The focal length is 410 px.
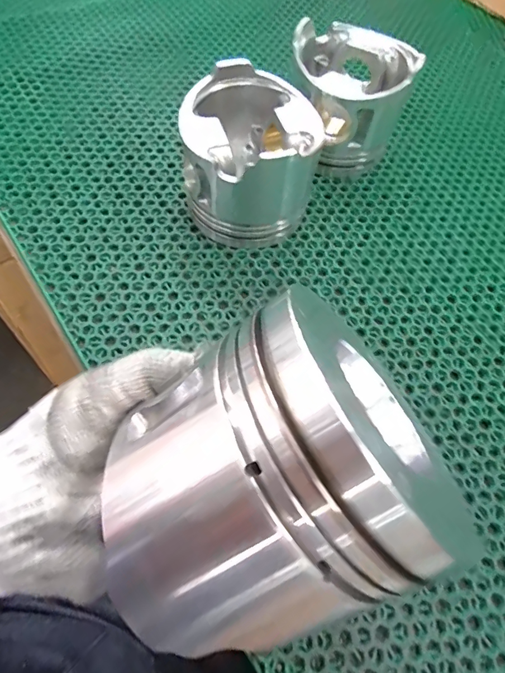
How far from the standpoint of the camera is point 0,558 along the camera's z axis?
153mm

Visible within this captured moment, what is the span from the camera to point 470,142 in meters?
0.46

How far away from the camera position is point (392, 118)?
1.280 ft

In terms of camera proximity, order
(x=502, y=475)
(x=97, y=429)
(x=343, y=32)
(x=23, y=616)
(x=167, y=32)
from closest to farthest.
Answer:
1. (x=97, y=429)
2. (x=502, y=475)
3. (x=23, y=616)
4. (x=343, y=32)
5. (x=167, y=32)

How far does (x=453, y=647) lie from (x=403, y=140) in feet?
1.49

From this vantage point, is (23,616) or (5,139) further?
(5,139)

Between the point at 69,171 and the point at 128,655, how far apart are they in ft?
1.42

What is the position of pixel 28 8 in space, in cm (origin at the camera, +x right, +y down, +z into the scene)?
(-27.2, -39.9, 50.3)

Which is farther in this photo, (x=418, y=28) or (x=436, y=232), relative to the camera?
(x=418, y=28)

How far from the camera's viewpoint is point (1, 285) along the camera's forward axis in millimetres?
754

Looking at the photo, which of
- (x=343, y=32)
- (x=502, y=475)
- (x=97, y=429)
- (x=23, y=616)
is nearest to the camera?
(x=97, y=429)

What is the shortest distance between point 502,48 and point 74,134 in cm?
55.8

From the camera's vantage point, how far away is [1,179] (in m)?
0.39

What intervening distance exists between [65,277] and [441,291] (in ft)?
1.08

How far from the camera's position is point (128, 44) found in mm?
519

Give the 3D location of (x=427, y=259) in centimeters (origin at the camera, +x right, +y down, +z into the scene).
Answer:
(16.4, -7.2, 38.7)

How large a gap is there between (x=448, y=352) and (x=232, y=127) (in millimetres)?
272

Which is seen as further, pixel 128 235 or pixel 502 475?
pixel 128 235

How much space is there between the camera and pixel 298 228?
39.1 cm

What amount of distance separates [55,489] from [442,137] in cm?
50.5

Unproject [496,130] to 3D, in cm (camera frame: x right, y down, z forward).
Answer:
(27.9, -23.6, 47.4)

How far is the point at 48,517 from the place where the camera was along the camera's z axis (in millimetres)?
157

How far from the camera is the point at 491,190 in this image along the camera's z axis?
1.417 ft
